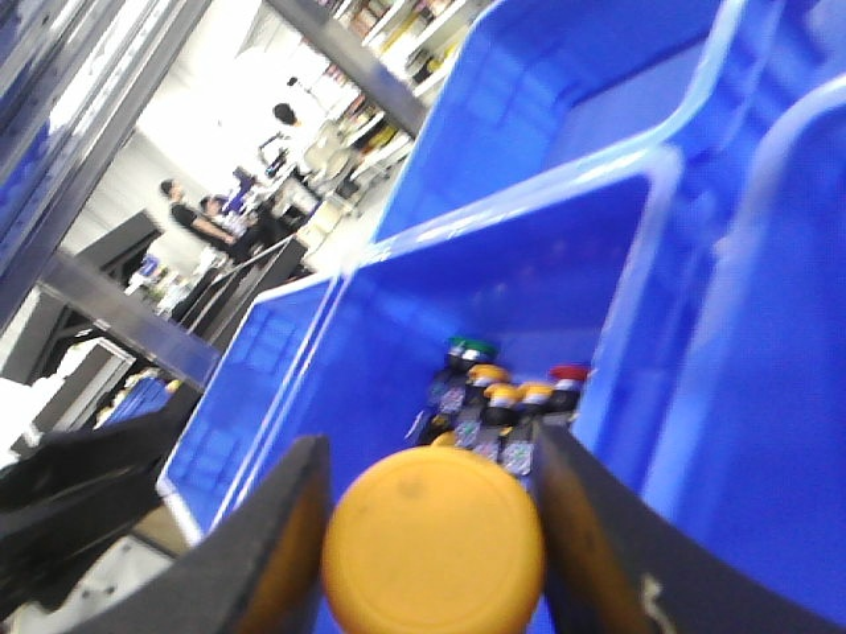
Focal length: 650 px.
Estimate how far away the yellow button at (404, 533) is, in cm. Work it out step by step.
True size ≈ 3.3 cm
Edge pixels: (327, 533), (542, 533)
Size in the image = 542 − 327 = 215 px
Distance from the camera = focal length × true size / size in the image = 650 × 3.3 / 215 = 10.0 cm
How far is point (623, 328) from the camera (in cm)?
27.4
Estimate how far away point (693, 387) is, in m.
0.22
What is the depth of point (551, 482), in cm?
10.0
